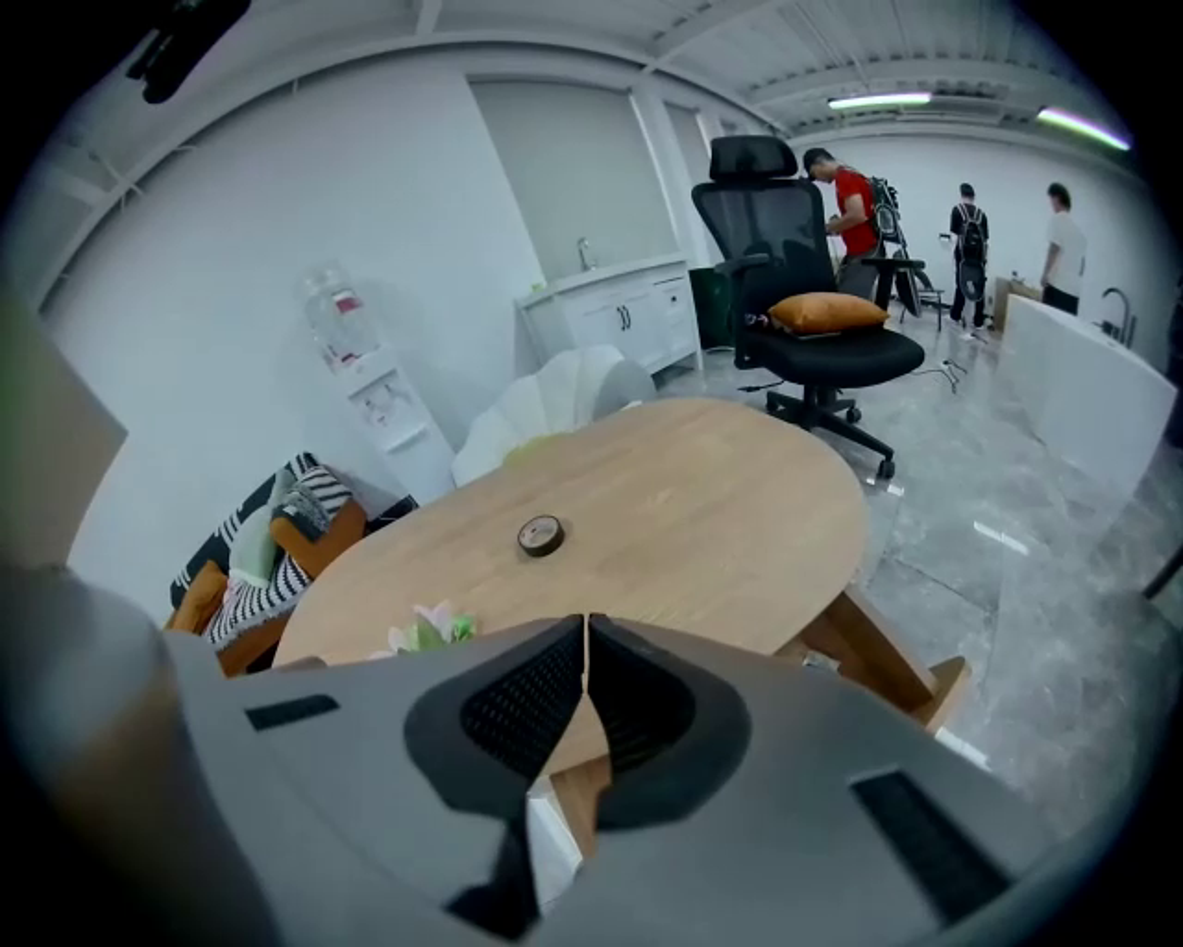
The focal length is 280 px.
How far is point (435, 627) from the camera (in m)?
0.231
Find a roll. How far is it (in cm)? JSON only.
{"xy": [542, 535], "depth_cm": 33.1}
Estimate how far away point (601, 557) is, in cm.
30.0
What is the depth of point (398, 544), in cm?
44.1
